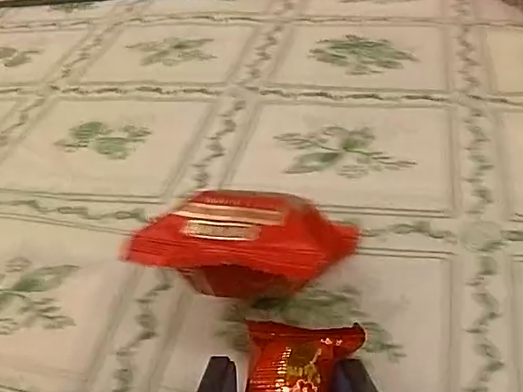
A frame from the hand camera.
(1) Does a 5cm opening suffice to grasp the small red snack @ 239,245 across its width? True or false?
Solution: True
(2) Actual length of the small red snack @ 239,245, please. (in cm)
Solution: Roughly 5.9cm
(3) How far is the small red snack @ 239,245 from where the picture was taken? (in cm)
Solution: Roughly 16.8cm
